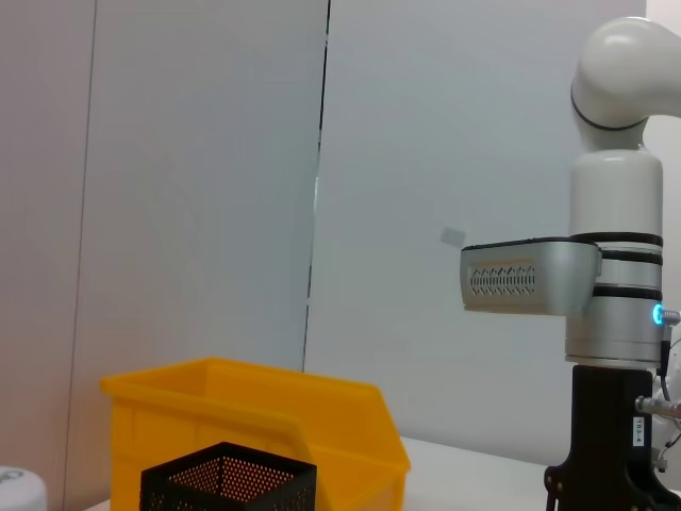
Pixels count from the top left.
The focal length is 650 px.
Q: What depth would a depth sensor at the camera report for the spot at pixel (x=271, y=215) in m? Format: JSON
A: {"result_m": 0.808}
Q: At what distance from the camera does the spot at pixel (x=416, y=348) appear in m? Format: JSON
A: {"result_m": 0.854}
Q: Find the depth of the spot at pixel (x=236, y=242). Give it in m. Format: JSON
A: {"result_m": 0.744}
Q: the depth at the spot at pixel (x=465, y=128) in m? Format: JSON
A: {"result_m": 0.829}
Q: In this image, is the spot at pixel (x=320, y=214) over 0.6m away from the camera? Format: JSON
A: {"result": true}
